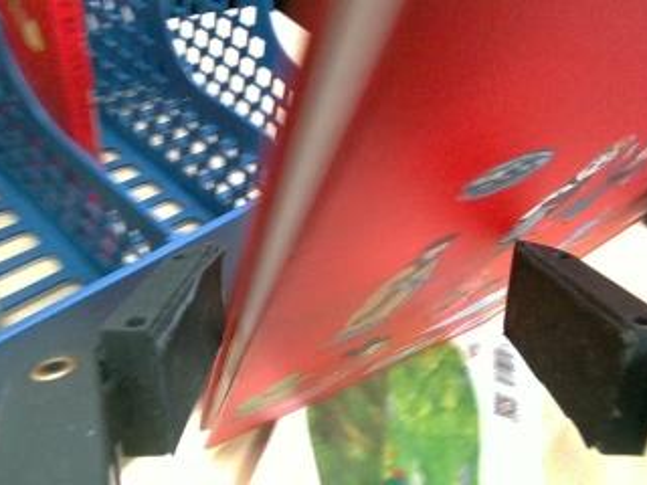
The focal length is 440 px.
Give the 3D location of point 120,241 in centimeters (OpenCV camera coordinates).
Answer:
(-9.3, 0.0, 19.9)

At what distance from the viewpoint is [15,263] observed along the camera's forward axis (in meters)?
0.235

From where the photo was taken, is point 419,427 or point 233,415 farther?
point 419,427

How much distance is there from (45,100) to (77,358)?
171 millimetres

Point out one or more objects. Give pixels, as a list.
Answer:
- red book (504, 122)

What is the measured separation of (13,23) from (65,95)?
3.7 cm

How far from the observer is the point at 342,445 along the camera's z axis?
20.0 cm

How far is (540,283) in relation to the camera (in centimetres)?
8.4

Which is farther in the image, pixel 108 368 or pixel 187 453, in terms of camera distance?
pixel 187 453

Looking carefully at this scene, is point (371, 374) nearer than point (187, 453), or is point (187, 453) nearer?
point (187, 453)

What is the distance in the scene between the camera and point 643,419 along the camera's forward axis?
67 millimetres

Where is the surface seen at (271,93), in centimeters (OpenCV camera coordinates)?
(-3.9, -11.1, 32.7)

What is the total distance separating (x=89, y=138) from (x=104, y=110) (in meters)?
0.156

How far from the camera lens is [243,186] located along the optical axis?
264 mm

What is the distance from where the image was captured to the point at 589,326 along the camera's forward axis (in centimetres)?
7.1

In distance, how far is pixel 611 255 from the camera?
349 millimetres

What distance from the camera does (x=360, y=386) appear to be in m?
0.222

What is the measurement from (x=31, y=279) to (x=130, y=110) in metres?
0.134
